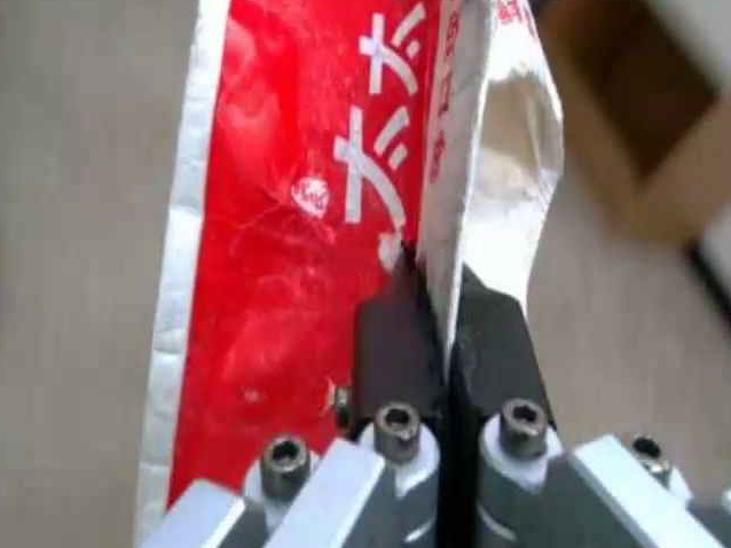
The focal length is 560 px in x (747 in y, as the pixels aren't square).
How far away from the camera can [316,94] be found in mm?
147

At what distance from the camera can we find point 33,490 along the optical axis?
1.049 ft

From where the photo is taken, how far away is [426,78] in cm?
14.7

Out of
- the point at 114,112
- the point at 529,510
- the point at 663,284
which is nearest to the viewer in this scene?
the point at 529,510

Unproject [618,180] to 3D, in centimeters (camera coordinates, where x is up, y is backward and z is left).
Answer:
(13.3, -104.5, -47.8)

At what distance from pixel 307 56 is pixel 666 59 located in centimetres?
129.5

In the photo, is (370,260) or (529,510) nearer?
(529,510)

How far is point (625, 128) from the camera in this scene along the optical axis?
1125mm

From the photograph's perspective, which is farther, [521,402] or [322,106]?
[322,106]

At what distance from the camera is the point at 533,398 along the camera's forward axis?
3.90 inches

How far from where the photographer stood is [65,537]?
0.317 m

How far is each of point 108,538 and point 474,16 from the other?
1.043 ft

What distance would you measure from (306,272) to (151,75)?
465mm

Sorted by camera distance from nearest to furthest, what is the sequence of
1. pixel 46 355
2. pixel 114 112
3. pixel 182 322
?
1. pixel 182 322
2. pixel 46 355
3. pixel 114 112

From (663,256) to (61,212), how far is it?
3.565 feet

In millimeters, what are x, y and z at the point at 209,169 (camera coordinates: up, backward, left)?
(20, -141, 39)

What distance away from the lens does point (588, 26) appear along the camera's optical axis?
125.5cm

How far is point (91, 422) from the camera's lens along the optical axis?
13.98 inches

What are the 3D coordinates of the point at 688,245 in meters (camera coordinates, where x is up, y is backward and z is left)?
(0.047, -1.229, -0.722)

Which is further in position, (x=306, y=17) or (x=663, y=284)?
(x=663, y=284)

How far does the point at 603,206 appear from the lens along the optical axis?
105.8 cm

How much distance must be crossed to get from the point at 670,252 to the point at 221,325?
122.2 cm

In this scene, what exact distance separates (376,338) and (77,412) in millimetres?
307
